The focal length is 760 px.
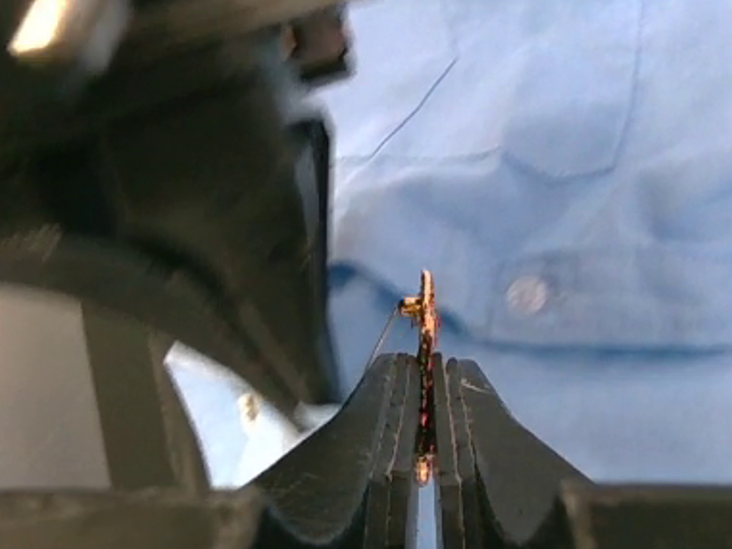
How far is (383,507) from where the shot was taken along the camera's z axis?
2.99 inches

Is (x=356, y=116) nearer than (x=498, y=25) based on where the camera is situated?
No

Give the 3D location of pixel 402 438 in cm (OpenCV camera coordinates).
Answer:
(0.5, 2.2, 10.1)

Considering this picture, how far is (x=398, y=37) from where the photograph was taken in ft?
1.136

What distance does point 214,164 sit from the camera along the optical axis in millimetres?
114

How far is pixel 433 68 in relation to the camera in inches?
13.10

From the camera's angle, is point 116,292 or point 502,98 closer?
point 116,292

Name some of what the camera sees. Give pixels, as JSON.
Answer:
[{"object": "brooch", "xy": [427, 298]}]

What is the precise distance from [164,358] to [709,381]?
328 millimetres

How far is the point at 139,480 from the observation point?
0.485 metres

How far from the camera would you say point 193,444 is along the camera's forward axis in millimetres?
451

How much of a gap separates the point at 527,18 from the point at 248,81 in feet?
0.757

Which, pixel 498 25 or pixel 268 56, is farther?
pixel 498 25

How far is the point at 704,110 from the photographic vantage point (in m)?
0.260

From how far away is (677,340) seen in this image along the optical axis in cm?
25.7

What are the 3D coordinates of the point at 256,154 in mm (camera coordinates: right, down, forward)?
(-16, -18, 115)

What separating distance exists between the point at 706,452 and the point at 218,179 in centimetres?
20.9
